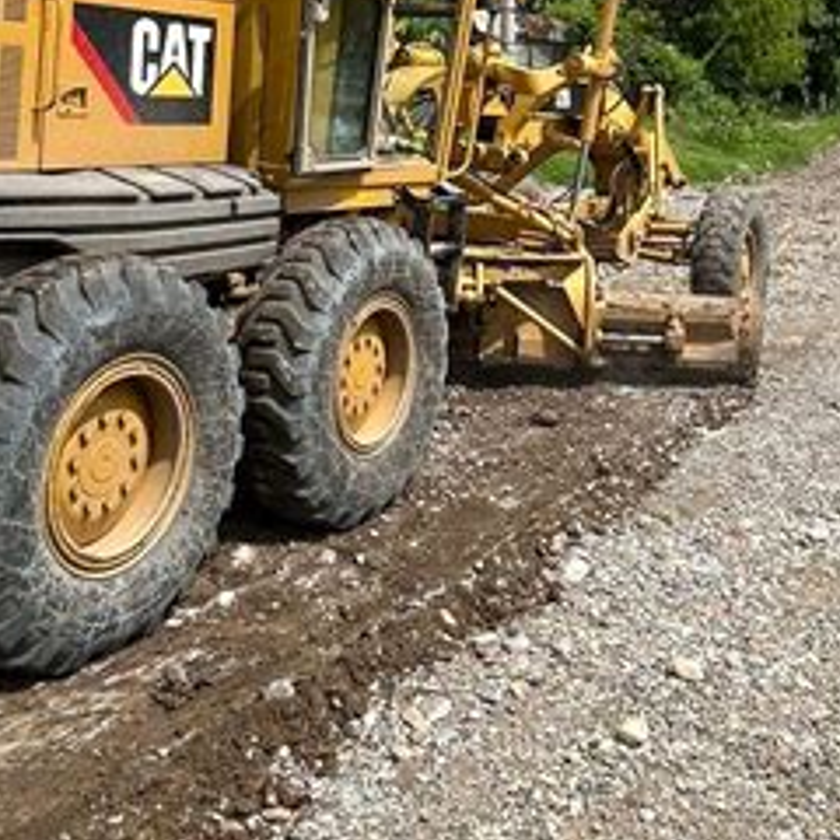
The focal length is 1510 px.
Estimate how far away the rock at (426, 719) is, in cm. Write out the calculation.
Edge pixels: (411, 733), (450, 699)
True size ≈ 14.5 cm
Size in the image = √((450 − 411)² + (733 − 699)²) = 52 px
Distance = focal length × true size ÷ size in the image = 1510 × 14.5 ÷ 52 = 421.1 cm
